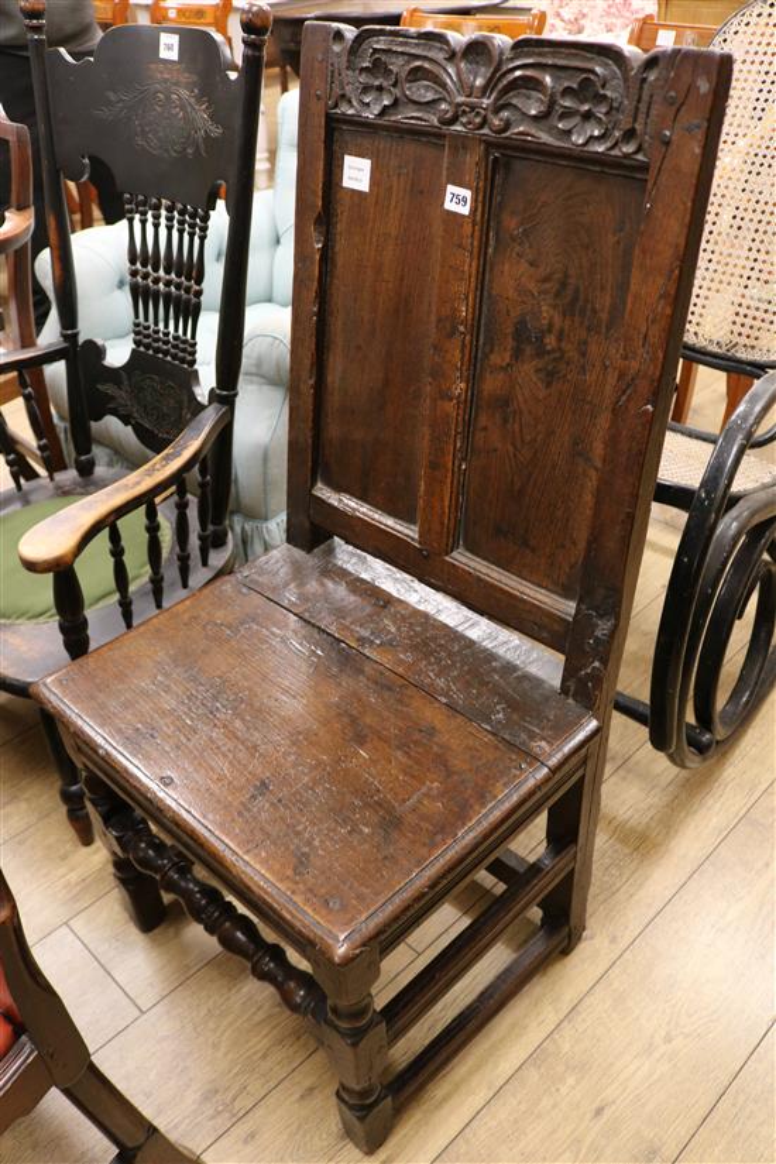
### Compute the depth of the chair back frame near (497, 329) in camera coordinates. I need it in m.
Roughly 1.31 metres

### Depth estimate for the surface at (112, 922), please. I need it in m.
Roughly 1.68 metres

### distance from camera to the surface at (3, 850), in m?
Roughly 1.77 metres

